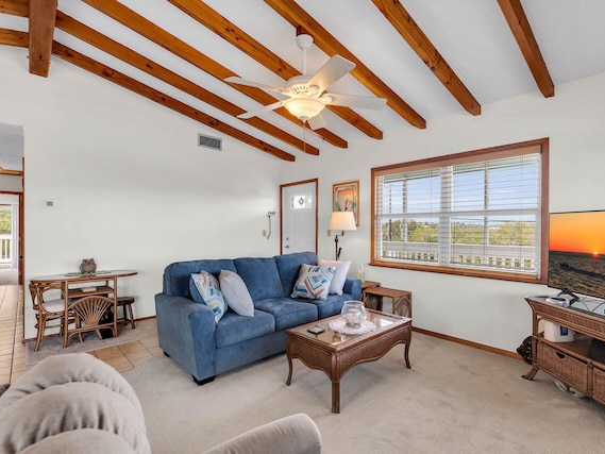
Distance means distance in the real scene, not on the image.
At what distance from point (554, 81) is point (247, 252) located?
465cm

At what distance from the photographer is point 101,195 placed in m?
4.13

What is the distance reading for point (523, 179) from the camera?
317 centimetres

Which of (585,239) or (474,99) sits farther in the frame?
(474,99)

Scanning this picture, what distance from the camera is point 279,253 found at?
19.8ft

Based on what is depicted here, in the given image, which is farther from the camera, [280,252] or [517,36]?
[280,252]

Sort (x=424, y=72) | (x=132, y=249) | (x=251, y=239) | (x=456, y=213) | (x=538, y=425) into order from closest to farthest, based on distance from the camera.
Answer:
(x=538, y=425), (x=424, y=72), (x=456, y=213), (x=132, y=249), (x=251, y=239)

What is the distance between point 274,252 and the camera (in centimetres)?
600

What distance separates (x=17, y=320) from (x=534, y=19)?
6.49 meters

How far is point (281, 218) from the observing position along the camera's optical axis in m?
6.02

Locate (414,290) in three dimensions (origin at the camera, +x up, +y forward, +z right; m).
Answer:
(-0.80, 3.93, 1.40)

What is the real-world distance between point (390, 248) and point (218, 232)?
2777mm

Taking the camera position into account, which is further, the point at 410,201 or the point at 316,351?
the point at 410,201

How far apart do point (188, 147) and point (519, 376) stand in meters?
4.94

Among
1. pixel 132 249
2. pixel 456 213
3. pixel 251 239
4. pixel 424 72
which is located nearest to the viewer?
pixel 424 72

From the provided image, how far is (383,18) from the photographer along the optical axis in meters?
2.44

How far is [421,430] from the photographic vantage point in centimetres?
199

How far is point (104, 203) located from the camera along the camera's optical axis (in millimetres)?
4161

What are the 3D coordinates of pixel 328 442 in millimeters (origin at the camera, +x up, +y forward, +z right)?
(-1280, 1862, 152)

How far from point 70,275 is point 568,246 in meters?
4.89

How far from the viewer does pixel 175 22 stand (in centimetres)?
287

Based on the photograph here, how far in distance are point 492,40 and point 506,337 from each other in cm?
274

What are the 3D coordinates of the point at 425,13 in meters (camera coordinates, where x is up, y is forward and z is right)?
(1.58, 2.32, 0.91)
